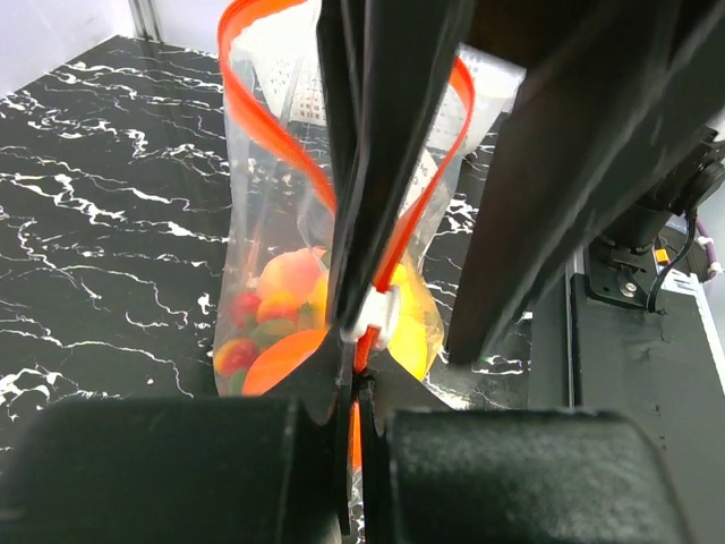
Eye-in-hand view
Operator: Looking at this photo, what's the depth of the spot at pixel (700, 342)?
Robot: The spot at pixel (700, 342) sits about 40.0 cm away.
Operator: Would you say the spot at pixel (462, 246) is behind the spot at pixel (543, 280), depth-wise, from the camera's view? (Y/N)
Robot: Y.
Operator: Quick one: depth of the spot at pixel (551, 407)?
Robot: It's about 35.3 cm away.
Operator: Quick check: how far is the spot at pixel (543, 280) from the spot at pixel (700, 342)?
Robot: My estimate is 42.4 cm.
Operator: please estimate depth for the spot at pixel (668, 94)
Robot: Roughly 6.4 cm.
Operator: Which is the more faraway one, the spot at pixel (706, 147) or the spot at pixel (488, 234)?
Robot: It's the spot at pixel (706, 147).
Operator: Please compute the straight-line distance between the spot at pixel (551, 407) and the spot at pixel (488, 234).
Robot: Somewhere around 31.0 cm.
